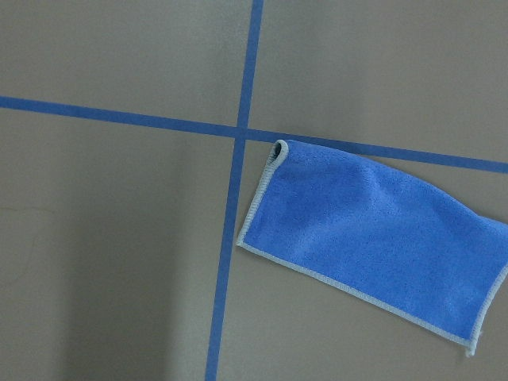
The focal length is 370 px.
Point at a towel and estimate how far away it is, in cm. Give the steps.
Location: (350, 221)
Endpoints: (352, 293), (409, 175)
Size in pixels = √((409 - 352)² + (293 - 175)²) = 131 px
Physical size ≈ 12.2 cm
Distance from the camera = focal length · physical size / size in pixels = 370 · 12.2 / 131 = 34.5 cm
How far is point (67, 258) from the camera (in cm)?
32.3
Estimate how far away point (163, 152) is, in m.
0.331
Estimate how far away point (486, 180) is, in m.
0.352
